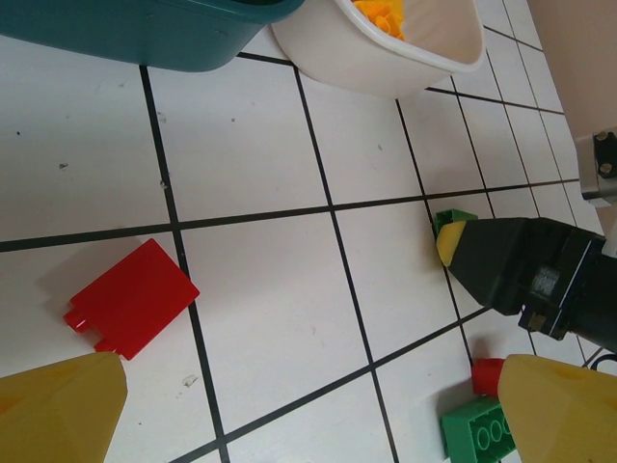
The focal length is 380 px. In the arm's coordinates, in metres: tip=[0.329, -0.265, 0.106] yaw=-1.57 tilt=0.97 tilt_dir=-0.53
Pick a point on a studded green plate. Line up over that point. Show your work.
Studded green plate: pixel (477, 425)
Going straight down, the gripper lands at: (180, 367)
Gap right in the image: about 0.193 m
Gap up in the image: about -0.037 m
Image right, in the arm's axes = (cos(yaw), sin(yaw)) = (cos(-1.57), sin(-1.57)) = (0.001, -1.000)
Image up, in the arm's axes = (-sin(yaw), cos(yaw)) = (1.000, 0.001)
Move = gap right * image right + gap up * image up = 0.193 * (0.001, -1.000) + (-0.037) * (1.000, 0.001) = (-0.037, -0.193) m
New position = tip + move = (0.329, -0.265) + (-0.037, -0.193) = (0.292, -0.458) m
Length of the move = sqrt((-0.037)^2 + (-0.193)^2) = 0.197 m
Lined up before moving (within 0.02 m)? 0.197 >= 0.02, so no
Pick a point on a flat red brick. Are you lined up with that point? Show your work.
Flat red brick: pixel (130, 299)
Going straight down, the gripper lands at: (180, 367)
Gap right in the image: about -0.028 m
Gap up in the image: about 0.025 m
Image right, in the arm's axes = (cos(yaw), sin(yaw)) = (cos(-1.57), sin(-1.57)) = (0.001, -1.000)
Image up, in the arm's axes = (-sin(yaw), cos(yaw)) = (1.000, 0.001)
Move = gap right * image right + gap up * image up = -0.028 * (0.001, -1.000) + 0.025 * (1.000, 0.001) = (0.025, 0.028) m
New position = tip + move = (0.329, -0.265) + (0.025, 0.028) = (0.354, -0.237) m
Length of the move = sqrt(0.025^2 + 0.028^2) = 0.038 m
Lined up (within 0.02 m)? 0.038 >= 0.02, so no
